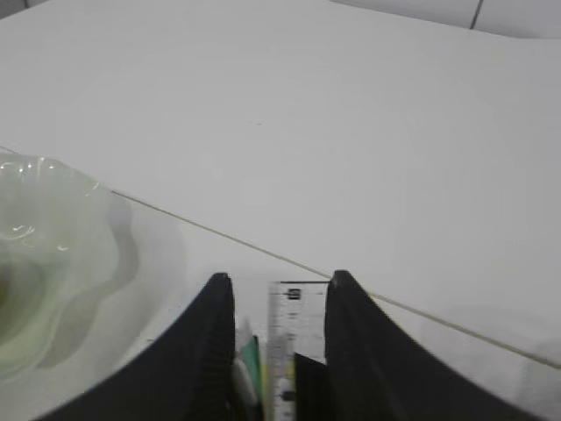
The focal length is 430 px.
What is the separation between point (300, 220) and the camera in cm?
39.4

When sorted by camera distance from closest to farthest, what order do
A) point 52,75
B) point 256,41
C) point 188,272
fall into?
point 188,272 → point 52,75 → point 256,41

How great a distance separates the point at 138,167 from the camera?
0.447 meters

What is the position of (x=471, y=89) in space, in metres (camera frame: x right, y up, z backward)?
(0.251, 0.138, -0.575)

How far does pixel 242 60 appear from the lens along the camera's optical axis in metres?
0.630

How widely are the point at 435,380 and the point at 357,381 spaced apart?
0.018 m

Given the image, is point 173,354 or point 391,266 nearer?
point 173,354

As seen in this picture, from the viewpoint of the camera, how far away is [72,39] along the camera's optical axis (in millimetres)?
676

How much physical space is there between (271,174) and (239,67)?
9.57 inches

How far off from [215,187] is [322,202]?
0.107 m

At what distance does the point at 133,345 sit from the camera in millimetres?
303

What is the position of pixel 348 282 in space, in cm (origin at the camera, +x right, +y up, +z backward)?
(1.6, -2.2, -10.5)

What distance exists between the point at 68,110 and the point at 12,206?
0.637ft

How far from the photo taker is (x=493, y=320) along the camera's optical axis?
322 mm

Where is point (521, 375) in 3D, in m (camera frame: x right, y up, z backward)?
(0.161, -0.122, -0.292)

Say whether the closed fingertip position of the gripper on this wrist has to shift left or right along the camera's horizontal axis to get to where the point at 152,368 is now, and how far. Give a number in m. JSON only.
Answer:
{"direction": "left", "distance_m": 0.021}

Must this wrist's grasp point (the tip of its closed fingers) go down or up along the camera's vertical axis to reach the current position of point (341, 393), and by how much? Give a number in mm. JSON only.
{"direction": "down", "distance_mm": 20}

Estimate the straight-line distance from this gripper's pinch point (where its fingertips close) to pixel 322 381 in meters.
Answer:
0.093

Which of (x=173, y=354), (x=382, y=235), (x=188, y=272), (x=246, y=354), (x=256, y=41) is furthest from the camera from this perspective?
(x=256, y=41)

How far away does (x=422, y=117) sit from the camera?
0.525 m

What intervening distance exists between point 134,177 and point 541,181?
411 mm

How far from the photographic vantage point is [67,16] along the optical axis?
743mm

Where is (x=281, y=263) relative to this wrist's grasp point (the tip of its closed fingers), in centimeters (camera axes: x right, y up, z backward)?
(0.1, -3.2, -23.6)

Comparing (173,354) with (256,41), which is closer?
(173,354)

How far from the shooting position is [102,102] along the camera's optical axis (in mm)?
538

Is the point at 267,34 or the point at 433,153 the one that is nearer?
the point at 433,153

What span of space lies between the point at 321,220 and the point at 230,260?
3.61 inches
